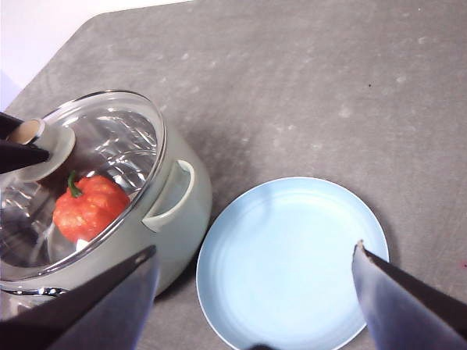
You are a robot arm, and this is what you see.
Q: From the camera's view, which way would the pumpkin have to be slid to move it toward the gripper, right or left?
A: Right.
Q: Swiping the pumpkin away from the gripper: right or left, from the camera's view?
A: Left.
